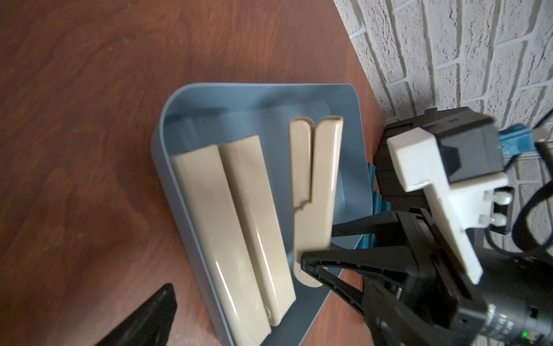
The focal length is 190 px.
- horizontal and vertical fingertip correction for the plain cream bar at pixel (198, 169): 39 millimeters to the left, 45 millimeters up
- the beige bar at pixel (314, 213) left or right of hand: right
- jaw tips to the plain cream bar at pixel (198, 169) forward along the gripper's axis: 29 millimeters
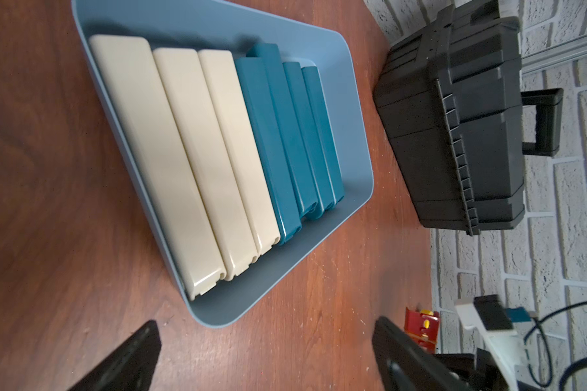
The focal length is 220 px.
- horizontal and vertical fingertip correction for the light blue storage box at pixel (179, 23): 62 millimeters to the left, 121 millimeters up
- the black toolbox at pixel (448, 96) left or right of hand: right
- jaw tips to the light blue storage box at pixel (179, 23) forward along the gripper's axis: 121 millimeters
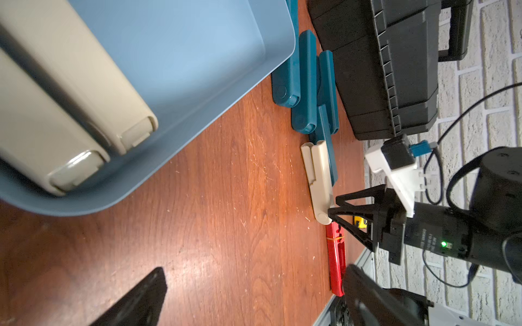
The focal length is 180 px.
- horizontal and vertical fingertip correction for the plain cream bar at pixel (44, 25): 91 millimeters to the left, 103 millimeters up
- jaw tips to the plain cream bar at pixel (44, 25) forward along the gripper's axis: 32 millimeters
